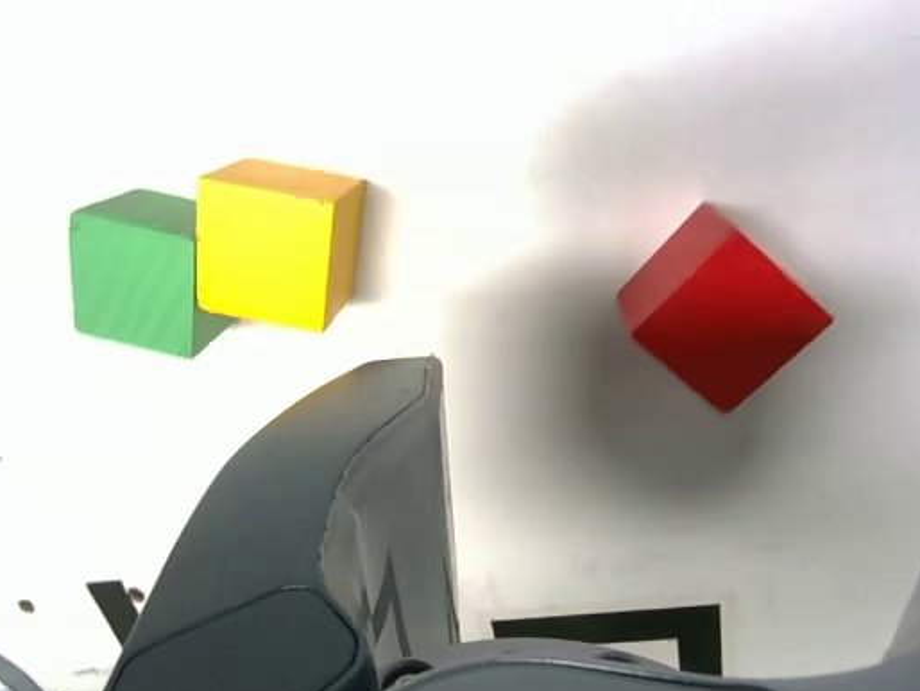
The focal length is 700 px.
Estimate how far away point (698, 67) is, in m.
0.201
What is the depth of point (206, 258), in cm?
20.7
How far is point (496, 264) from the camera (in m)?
0.237
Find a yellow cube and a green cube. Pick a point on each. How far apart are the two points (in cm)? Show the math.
Yellow cube: pixel (278, 226), depth ~ 20.0 cm
Green cube: pixel (129, 240), depth ~ 20.8 cm
Offset across the image ~ 4.7 cm
Depth offset = 20.8 - 20.0 = 0.8 cm
Straight-line distance = sqrt(offset across the image**2 + depth offset**2) = sqrt(4.7**2 + 0.8**2) = 4.8 cm
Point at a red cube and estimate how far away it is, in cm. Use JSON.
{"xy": [711, 307], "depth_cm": 19.5}
